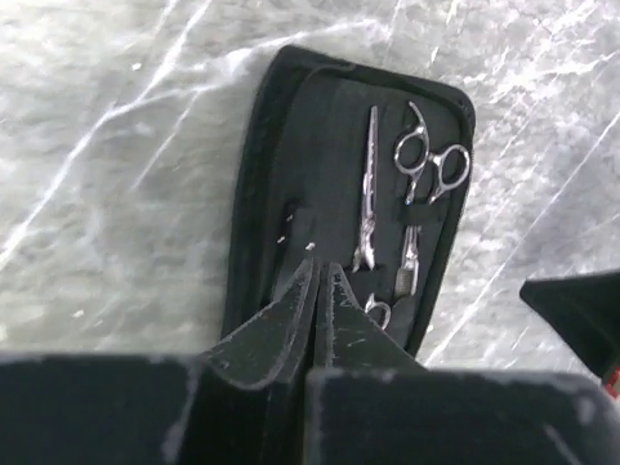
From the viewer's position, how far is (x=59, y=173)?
23.6cm

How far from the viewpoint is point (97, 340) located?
272 millimetres

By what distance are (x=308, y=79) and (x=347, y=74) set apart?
0.023 metres

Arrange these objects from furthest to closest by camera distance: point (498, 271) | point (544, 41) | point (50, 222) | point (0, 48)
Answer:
point (498, 271) → point (544, 41) → point (50, 222) → point (0, 48)

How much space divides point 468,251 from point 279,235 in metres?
0.153

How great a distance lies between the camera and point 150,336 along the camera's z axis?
0.284m

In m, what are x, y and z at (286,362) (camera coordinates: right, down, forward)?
(-0.003, 0.020, 0.077)

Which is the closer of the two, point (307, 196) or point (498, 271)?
point (307, 196)

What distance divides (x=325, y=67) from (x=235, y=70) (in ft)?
0.159

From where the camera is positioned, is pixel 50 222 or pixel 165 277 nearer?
pixel 50 222

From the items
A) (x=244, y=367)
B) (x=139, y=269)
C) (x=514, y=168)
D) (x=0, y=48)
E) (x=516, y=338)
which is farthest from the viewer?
(x=516, y=338)

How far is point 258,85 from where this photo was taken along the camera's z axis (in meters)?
0.259

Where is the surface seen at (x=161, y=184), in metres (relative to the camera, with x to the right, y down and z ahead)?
(-0.074, -0.024, 0.257)

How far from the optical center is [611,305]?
0.954 feet

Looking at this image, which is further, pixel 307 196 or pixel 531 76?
pixel 531 76

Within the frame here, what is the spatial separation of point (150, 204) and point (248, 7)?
109 millimetres

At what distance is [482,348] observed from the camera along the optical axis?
41.1 cm

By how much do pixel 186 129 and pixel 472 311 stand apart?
259mm

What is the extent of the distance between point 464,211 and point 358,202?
90 millimetres

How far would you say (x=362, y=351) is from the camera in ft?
0.271

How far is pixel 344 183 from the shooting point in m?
0.298

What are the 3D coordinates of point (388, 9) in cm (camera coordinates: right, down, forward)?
(4.4, -12.5, 27.4)

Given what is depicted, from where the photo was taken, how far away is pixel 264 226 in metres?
0.286
